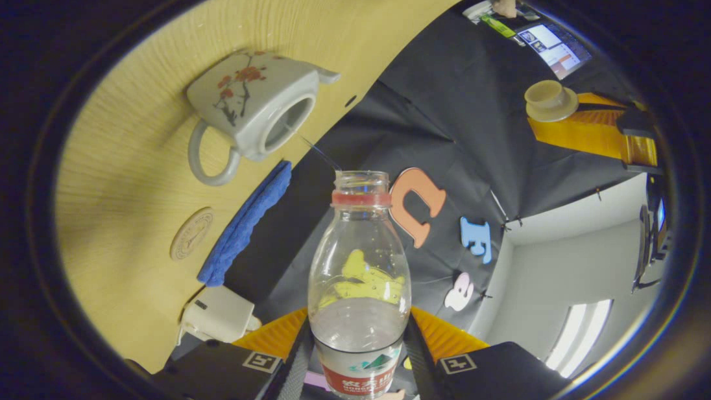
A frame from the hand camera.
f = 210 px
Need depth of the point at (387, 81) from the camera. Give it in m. 0.938 m
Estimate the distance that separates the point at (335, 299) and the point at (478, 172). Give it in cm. 135.6 cm
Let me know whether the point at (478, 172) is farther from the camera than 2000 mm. no
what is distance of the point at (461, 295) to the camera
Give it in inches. 37.8 in
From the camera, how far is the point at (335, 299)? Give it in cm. 9.3 cm
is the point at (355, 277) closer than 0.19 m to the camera yes
